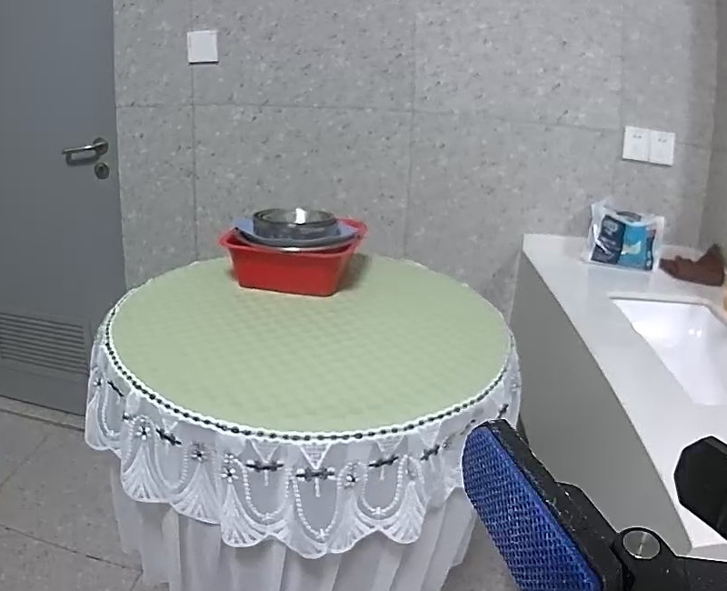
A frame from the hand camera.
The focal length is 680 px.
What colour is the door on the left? Grey
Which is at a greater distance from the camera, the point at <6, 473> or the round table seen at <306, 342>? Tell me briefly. the point at <6, 473>
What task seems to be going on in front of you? It isn't clear, but it may involve handling the stacked containers on the table.
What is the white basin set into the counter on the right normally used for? Washing hands or other things
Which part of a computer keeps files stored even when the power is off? The storage drive
